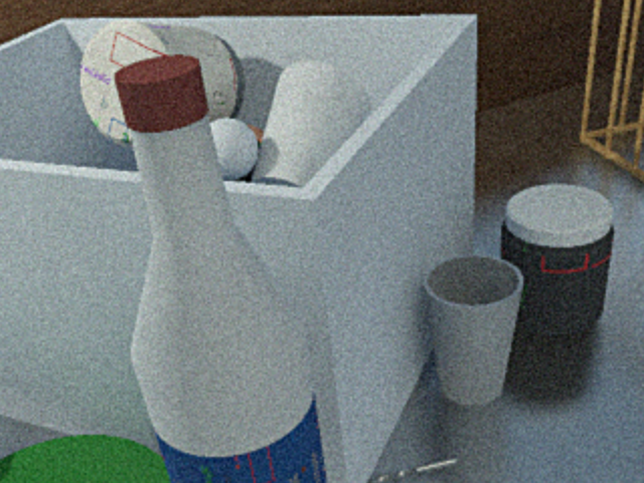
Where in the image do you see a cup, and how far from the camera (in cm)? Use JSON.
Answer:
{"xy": [308, 121], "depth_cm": 53.7}

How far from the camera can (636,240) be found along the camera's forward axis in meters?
0.696

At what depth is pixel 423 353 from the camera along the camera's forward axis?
0.565 meters

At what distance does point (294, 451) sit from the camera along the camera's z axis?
1.049 ft

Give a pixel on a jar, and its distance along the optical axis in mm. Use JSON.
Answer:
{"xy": [558, 256], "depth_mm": 546}

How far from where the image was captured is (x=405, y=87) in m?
0.460

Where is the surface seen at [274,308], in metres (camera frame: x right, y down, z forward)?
(-0.019, 0.028, 0.299)

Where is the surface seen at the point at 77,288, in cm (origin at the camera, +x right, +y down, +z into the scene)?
(-14.9, 2.9, 44.8)

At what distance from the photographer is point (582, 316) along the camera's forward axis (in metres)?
0.575

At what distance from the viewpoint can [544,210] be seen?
567 mm

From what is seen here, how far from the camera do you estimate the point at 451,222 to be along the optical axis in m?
0.591

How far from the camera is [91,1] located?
3.184ft
